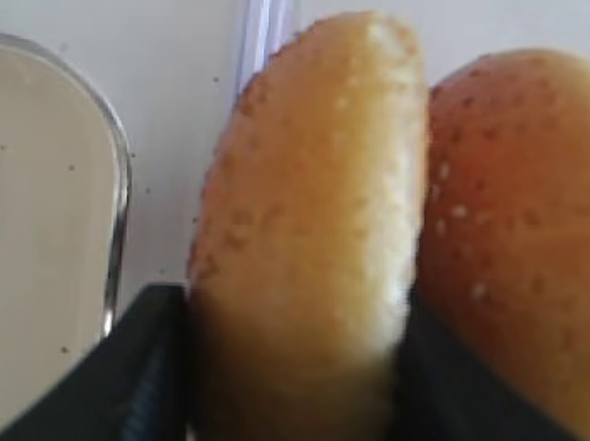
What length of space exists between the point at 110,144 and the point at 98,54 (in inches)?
0.82

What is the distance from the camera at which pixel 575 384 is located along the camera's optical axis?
0.369 feet

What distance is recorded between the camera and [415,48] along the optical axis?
4.54 inches

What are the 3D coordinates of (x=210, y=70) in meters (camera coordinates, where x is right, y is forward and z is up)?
(-0.020, 0.191, 0.035)

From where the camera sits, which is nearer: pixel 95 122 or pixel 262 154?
pixel 262 154

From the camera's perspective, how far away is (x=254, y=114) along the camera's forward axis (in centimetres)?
11.2

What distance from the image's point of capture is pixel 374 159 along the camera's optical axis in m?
0.103

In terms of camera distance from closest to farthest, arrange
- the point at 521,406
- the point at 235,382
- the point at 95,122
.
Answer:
the point at 521,406 < the point at 235,382 < the point at 95,122

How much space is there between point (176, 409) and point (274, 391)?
14 millimetres

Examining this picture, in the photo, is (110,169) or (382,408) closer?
(382,408)

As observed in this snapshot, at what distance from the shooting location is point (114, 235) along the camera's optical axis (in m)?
0.193

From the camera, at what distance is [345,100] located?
0.105 m

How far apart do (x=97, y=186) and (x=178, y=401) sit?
9.5 cm

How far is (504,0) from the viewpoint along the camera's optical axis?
19.5 centimetres

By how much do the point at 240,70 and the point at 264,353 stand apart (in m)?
0.102

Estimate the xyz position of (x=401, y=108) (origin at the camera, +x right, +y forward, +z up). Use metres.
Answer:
(0.014, 0.107, 0.015)

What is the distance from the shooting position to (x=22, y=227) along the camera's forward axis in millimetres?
192

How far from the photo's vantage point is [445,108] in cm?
13.7

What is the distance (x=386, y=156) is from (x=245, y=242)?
0.068ft

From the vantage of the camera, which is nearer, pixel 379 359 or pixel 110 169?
pixel 379 359

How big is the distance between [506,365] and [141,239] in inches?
4.08

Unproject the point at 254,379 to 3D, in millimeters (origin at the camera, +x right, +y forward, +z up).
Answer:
(-5, 106, -20)

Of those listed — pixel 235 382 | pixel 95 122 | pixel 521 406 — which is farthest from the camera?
pixel 95 122
